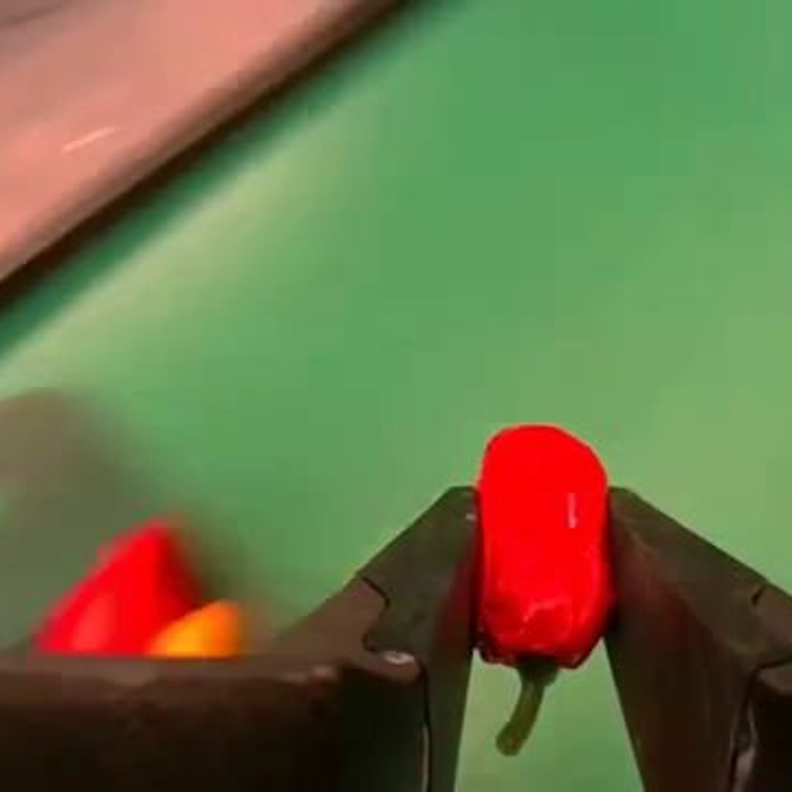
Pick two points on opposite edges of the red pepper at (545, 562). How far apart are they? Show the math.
Actual span ≈ 3.6 cm
Opposite edges: (545, 425), (545, 687)
Apparent span = 687 - 425 = 262 px
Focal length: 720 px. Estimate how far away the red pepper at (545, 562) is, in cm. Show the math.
Depth = focal length × actual span / apparent span = 720 × 3.6 / 262 = 9.9 cm
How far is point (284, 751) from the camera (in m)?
0.04
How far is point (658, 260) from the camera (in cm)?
29.1
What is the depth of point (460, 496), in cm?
10.2
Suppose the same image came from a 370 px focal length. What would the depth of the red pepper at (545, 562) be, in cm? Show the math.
Depth = focal length × actual span / apparent span = 370 × 3.6 / 262 = 5.1 cm
